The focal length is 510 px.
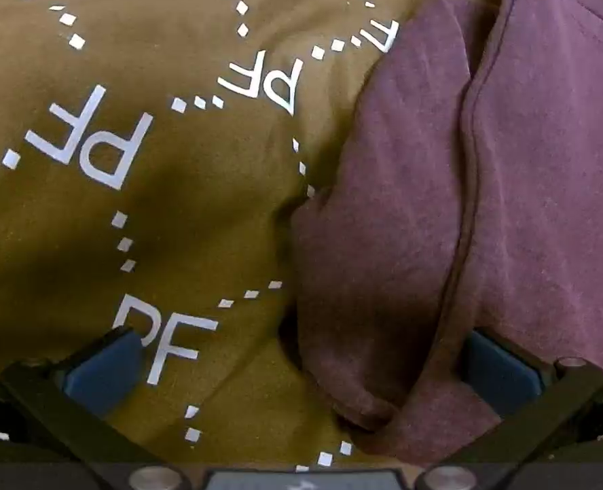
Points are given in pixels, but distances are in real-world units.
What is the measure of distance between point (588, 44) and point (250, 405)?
9.16 inches

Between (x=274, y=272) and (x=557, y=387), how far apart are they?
0.344ft

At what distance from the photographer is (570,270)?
188 millimetres

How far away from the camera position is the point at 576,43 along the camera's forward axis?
213 millimetres

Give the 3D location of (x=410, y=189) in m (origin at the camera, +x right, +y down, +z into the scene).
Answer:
(0.038, -0.019, 0.173)

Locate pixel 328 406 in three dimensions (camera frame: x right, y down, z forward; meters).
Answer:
(0.009, 0.054, 0.164)

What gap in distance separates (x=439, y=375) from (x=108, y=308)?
102 mm

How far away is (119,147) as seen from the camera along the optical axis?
0.14m

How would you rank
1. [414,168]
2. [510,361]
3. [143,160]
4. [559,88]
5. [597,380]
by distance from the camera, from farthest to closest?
[559,88]
[414,168]
[143,160]
[510,361]
[597,380]

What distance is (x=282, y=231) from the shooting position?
0.577 feet

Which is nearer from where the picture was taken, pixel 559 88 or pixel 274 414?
pixel 274 414

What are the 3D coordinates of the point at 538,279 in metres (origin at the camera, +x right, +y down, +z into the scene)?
(0.091, 0.014, 0.178)

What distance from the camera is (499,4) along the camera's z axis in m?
0.22

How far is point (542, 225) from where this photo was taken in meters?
0.19

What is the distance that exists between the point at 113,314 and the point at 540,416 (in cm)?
11.9

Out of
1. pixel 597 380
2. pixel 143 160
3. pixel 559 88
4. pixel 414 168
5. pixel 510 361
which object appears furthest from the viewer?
pixel 559 88

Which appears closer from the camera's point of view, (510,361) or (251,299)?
(510,361)

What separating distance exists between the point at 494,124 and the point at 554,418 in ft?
0.49

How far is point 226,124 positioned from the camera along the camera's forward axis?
167 millimetres

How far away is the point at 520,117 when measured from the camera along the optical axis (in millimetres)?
201

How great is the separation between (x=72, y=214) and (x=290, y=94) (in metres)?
0.09

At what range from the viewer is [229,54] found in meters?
0.17

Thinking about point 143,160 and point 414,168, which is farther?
point 414,168
